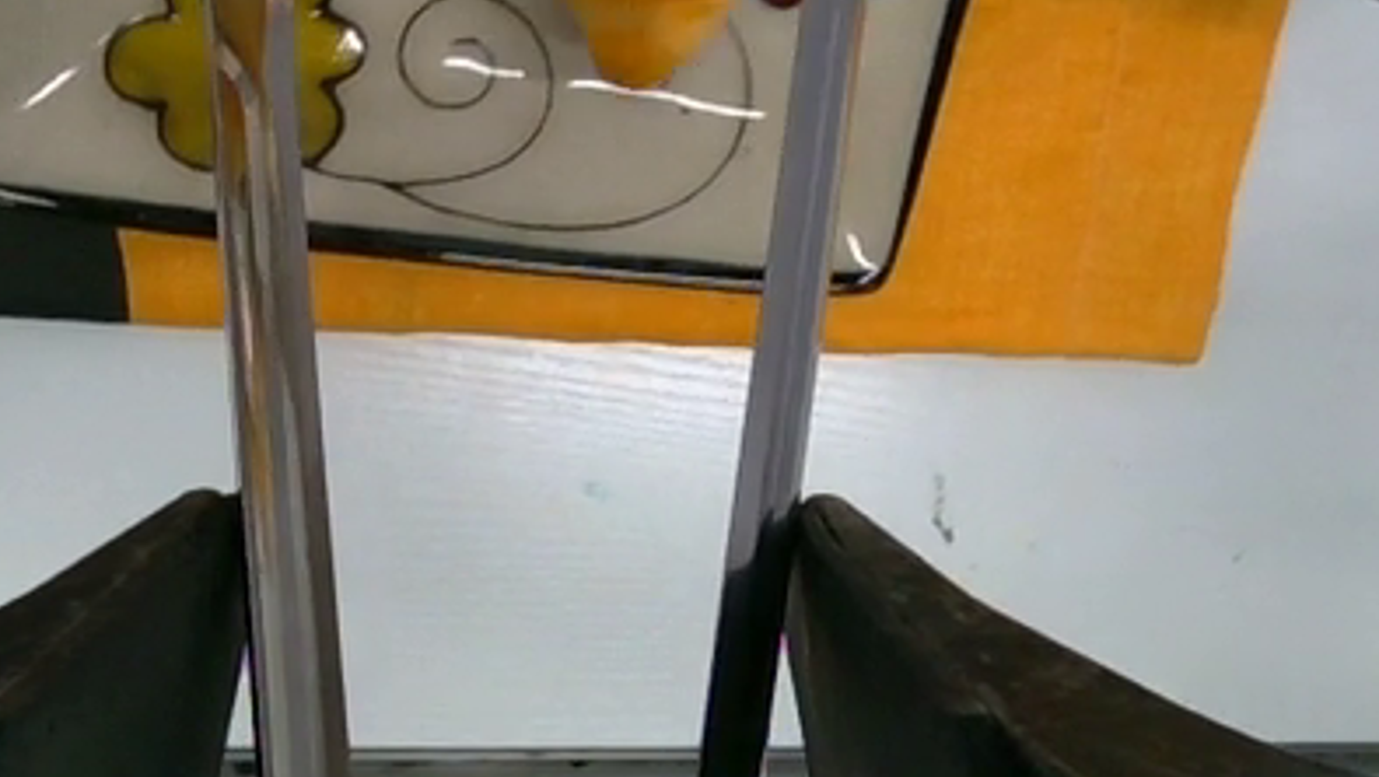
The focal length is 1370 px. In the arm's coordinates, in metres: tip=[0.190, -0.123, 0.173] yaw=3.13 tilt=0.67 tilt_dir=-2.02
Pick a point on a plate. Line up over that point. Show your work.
Plate: pixel (470, 138)
Going straight down, the gripper lands at: (314, 248)
Offset right in the image ≈ 0.034 m
Offset up in the image ≈ 0.021 m
Image right, in the arm's axes = (cos(yaw), sin(yaw)) = (cos(3.13), sin(3.13)) = (-1.000, 0.012)
Image up, in the arm's axes = (-sin(yaw), cos(yaw)) = (-0.012, -1.000)
Move = offset right × image right + offset up × image up = 0.034 × (-1.000, 0.012) + 0.021 × (-0.012, -1.000) = (-0.034, -0.021) m
New position = tip + move = (0.190, -0.123) + (-0.034, -0.021) = (0.156, -0.144) m
Distance to move = √((-0.034)² + (-0.021)²) = 0.040 m
Lined up to begin with (within 0.02 m)? 0.040 ≥ 0.02, so no
